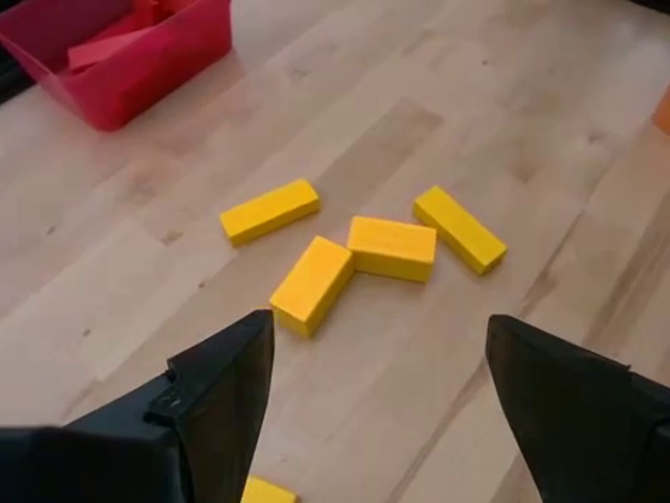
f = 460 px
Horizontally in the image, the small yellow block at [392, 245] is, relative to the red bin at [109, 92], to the right.
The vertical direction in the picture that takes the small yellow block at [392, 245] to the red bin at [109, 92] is up.
